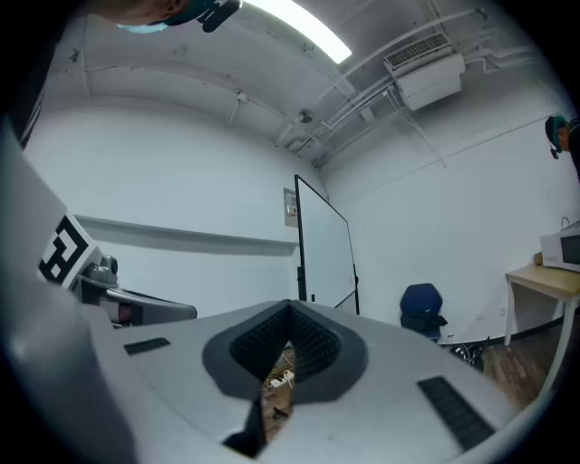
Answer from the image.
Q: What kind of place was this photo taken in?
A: An indoor room with white walls
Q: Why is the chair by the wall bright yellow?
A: It isn't yellow; it's dark blue.
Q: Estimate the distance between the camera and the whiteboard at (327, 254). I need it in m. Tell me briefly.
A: 0.98 meters.
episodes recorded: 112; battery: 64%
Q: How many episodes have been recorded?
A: 112 episodes
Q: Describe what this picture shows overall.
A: This is a wide fisheye view of a white-walled room, seen over a grey gripper with dark jaws in the foreground. A board with a dark frame stands near the middle, with a dark blue chair and a light wooden table off to the right. Pipes, a bright light and a white unit are on the ceiling.
